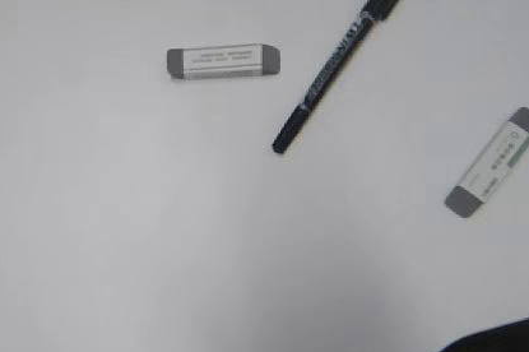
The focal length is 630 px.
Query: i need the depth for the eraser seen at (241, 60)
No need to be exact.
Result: 36cm
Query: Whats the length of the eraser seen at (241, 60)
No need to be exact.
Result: 6cm
